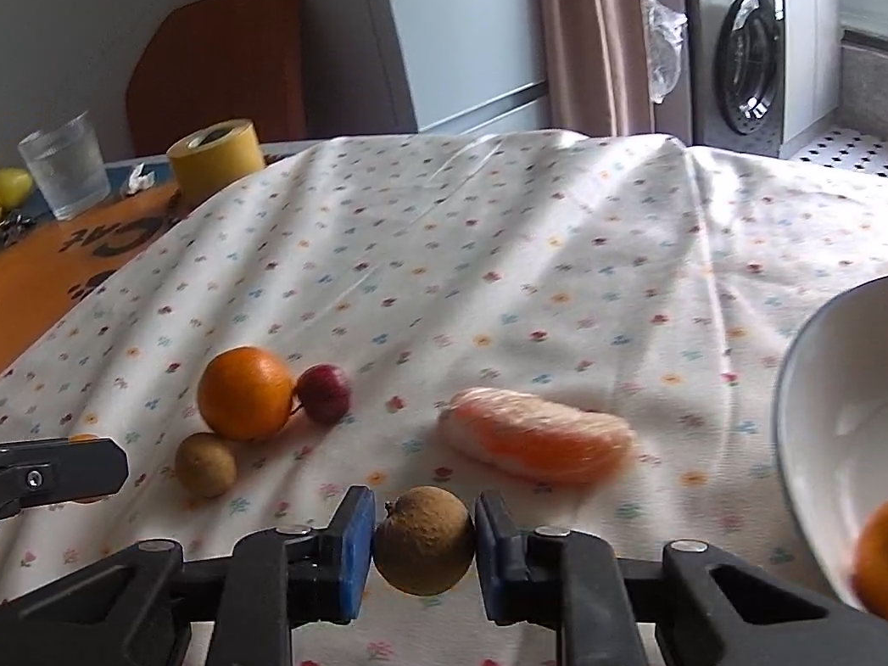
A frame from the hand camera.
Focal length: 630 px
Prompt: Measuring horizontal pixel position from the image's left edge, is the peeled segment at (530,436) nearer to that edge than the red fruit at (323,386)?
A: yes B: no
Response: B

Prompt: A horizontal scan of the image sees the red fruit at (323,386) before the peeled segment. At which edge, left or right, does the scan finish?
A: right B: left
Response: A

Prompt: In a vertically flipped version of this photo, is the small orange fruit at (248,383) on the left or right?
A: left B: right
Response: A

